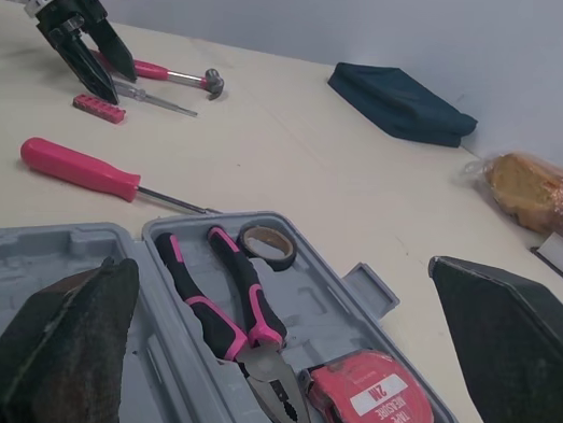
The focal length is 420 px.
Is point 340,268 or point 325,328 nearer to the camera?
point 325,328

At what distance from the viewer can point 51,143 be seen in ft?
1.000

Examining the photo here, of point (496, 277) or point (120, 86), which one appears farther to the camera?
point (120, 86)

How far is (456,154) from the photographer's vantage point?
74.2 centimetres

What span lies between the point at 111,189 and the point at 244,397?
0.190 m

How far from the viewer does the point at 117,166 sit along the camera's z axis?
349 millimetres

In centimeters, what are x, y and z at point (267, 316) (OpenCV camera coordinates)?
(-0.8, 6.2, 24.3)

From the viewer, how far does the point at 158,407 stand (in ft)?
0.599

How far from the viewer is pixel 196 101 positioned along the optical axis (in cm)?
51.8

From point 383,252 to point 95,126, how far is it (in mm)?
292

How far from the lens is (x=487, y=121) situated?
2.496 feet

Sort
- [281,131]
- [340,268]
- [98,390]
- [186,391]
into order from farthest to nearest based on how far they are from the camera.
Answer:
[281,131] > [340,268] > [186,391] > [98,390]

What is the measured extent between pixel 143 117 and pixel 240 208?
0.160 metres

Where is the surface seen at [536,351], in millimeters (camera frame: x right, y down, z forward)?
(39, 21, 64)

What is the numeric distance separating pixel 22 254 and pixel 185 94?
0.341 meters

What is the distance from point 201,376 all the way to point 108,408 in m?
0.132

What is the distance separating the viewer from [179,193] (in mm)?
349

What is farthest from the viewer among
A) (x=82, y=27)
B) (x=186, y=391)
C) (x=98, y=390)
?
(x=82, y=27)

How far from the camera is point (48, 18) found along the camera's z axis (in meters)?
0.392

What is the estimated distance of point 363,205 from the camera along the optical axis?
45.7 cm

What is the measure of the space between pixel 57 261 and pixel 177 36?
1.938 feet

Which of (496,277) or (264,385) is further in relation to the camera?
(264,385)

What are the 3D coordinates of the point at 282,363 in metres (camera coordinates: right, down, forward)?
(0.000, 0.081, 0.222)
